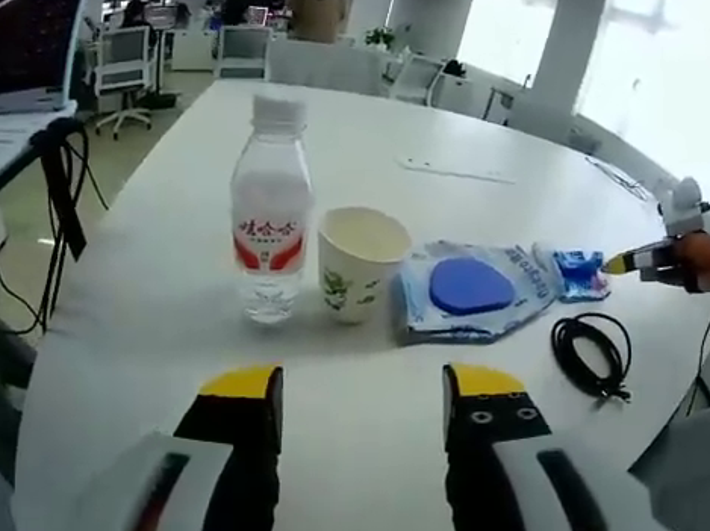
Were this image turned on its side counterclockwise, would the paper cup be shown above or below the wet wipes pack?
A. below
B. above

A

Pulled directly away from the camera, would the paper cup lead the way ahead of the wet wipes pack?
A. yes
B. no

B

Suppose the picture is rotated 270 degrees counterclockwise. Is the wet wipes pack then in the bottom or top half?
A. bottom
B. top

A

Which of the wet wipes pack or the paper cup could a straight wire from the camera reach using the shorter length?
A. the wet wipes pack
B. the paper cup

B

